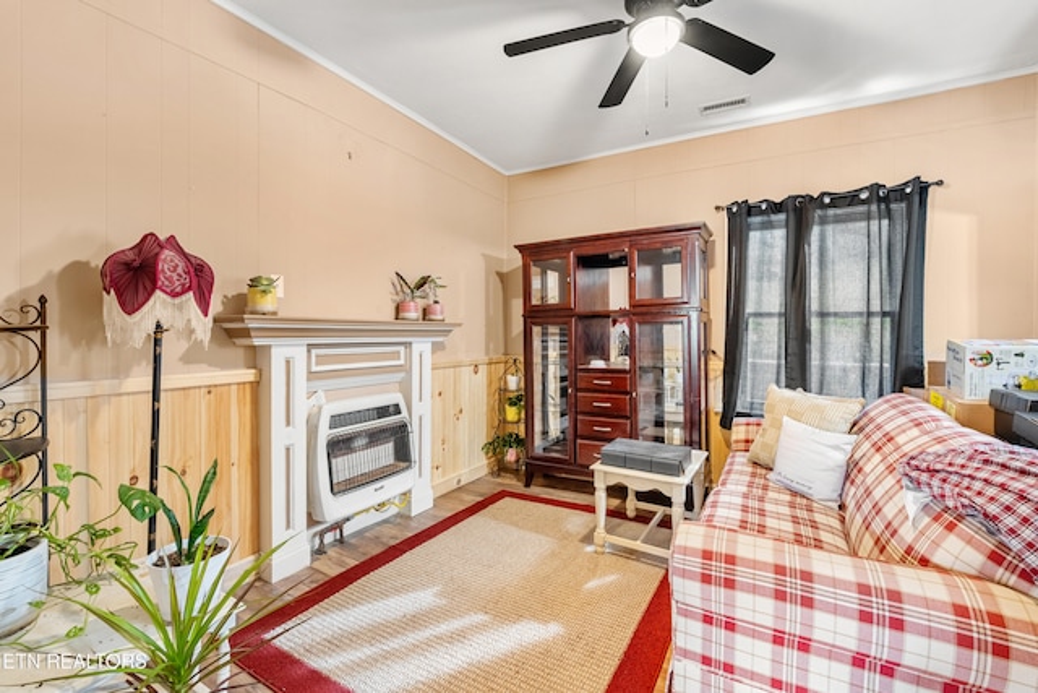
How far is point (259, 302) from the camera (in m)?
2.164
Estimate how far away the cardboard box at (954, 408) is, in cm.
198.5
